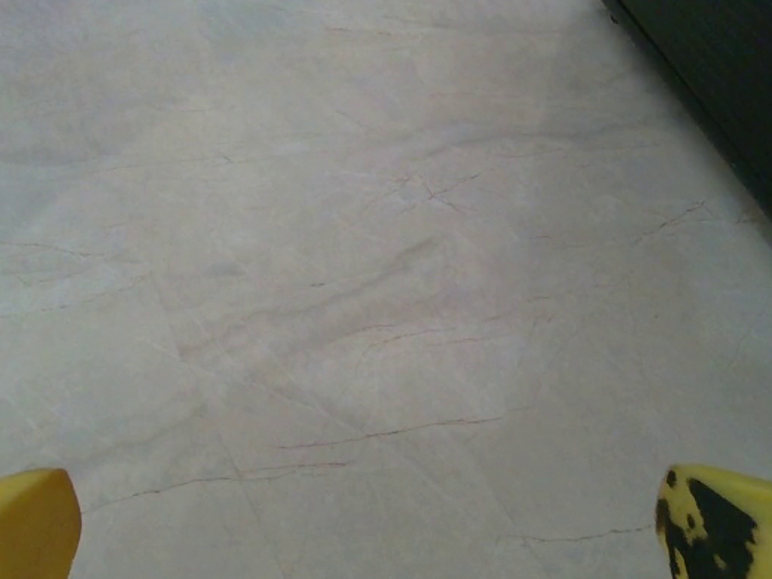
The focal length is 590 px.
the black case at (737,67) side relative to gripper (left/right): Right.
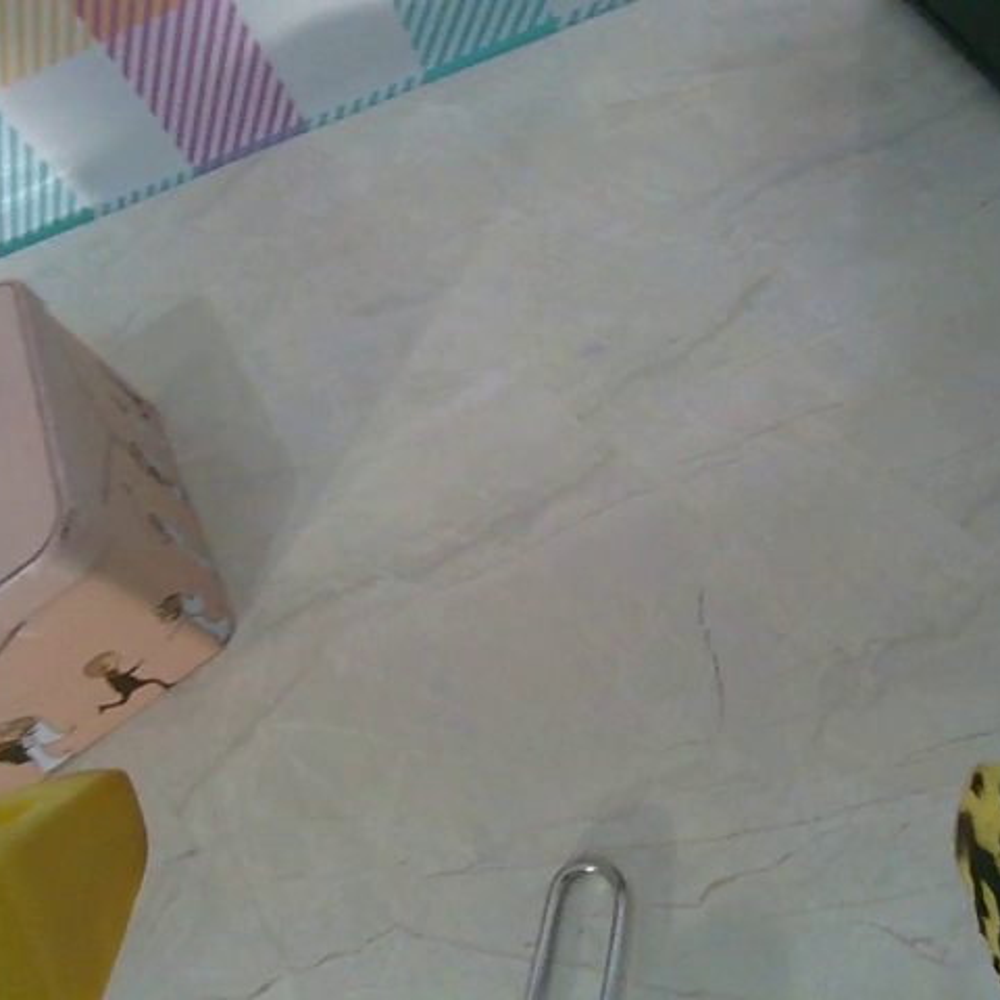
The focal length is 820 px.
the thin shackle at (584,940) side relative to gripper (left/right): Right.
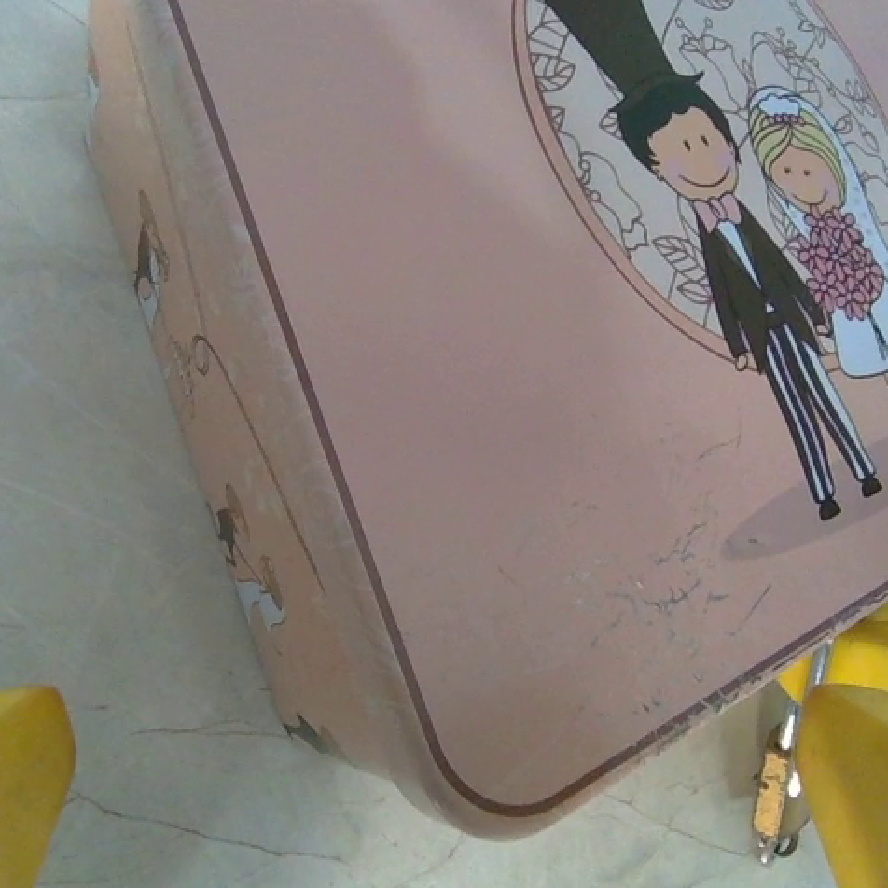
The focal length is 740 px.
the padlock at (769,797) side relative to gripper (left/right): Right.
